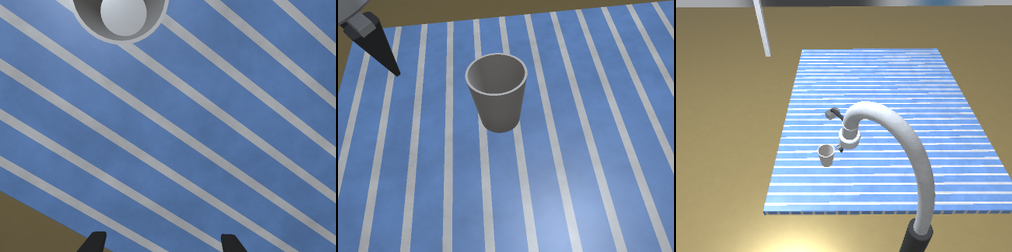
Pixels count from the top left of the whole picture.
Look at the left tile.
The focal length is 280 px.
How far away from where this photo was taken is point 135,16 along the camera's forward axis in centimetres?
29.1

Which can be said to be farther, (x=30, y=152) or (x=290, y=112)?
(x=290, y=112)

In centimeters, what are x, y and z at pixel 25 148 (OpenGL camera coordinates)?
(-16.0, -2.6, -31.2)

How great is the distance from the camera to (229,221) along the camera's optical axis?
0.361 meters

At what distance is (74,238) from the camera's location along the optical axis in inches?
47.81

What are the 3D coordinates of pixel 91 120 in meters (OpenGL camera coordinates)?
(-0.087, 0.007, -0.313)

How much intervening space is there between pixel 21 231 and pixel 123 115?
1.134m

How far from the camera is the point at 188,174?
0.340 meters

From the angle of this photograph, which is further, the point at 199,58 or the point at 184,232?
the point at 184,232

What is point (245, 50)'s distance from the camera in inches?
12.45

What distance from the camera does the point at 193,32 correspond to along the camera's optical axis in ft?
1.002

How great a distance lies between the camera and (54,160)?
31.8 centimetres

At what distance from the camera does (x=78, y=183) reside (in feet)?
1.074

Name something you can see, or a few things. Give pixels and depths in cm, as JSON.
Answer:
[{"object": "cup", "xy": [119, 9], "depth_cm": 28.8}]

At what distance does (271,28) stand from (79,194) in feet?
0.966

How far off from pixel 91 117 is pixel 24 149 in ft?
0.276

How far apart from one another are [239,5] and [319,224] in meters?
0.304
